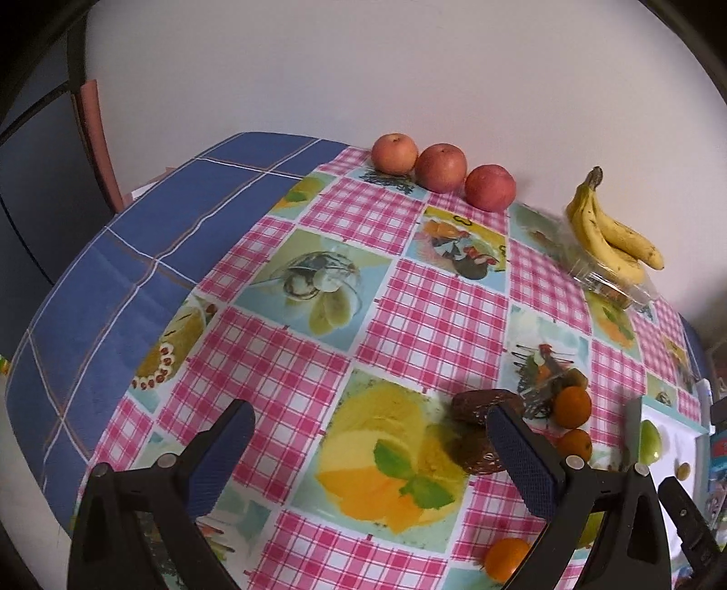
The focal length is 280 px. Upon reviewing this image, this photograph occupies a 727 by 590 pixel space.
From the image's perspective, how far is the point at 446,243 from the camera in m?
0.30

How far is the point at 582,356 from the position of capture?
242 millimetres

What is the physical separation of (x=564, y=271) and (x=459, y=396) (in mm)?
277

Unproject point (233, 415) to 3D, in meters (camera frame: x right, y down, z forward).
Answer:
(-0.047, 0.034, 0.086)

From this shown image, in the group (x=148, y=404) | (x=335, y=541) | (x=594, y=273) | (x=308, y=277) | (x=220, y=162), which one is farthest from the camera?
(x=220, y=162)

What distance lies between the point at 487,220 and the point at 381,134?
249 mm

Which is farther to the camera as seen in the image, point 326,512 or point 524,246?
point 524,246

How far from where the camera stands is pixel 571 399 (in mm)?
187

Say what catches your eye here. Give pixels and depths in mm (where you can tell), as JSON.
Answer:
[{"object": "dark brown fruits", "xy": [473, 447], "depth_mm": 165}, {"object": "blue cloth", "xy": [114, 281]}, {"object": "oranges", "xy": [573, 406], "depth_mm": 184}]

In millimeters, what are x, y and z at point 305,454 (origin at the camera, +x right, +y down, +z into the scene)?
(-44, 95, 176)

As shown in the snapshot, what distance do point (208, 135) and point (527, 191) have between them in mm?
730

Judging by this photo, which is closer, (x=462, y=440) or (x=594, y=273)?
(x=462, y=440)

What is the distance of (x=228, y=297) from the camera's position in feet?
0.79

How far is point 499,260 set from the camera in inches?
11.92

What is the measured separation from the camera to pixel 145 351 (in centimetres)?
19.7

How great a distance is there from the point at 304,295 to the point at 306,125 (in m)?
0.42

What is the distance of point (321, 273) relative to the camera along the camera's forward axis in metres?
0.27

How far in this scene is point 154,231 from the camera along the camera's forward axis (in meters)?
0.28
